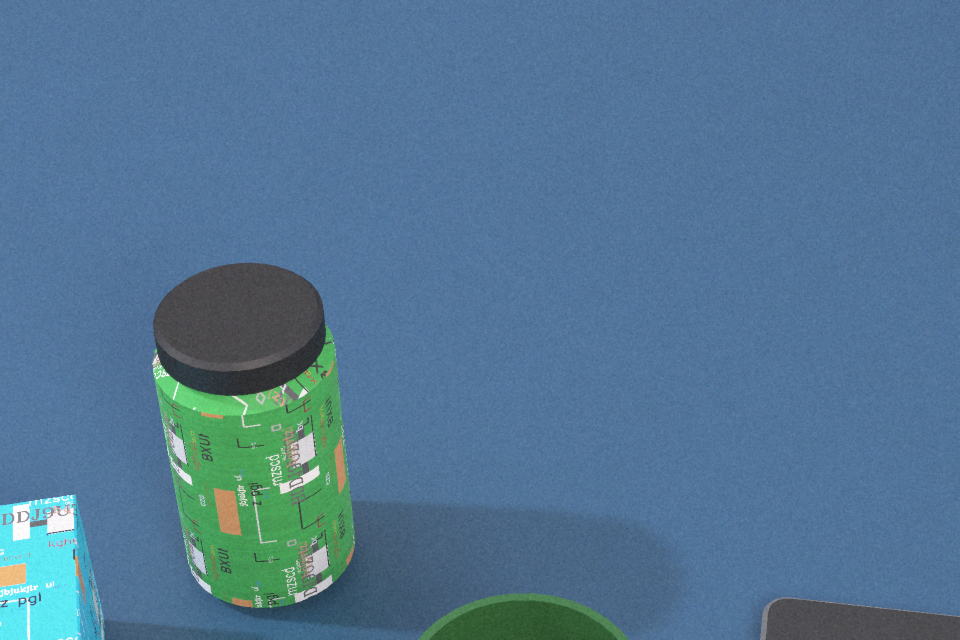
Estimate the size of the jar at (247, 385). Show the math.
True size ≈ 13.2 cm
Opposite edges: (228, 264), (284, 604)
Apparent size = sqrt((284 - 228)^2 + (604 - 264)^2) = 345 px
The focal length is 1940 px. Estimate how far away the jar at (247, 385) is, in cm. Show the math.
Distance from the camera = focal length * true size / apparent size = 1940 * 13.2 / 345 = 74.2 cm
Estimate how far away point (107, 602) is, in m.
0.747
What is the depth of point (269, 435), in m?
0.681
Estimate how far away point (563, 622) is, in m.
0.614
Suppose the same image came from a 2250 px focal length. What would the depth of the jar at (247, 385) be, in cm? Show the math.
Distance from the camera = focal length * true size / apparent size = 2250 * 13.2 / 345 = 86.1 cm
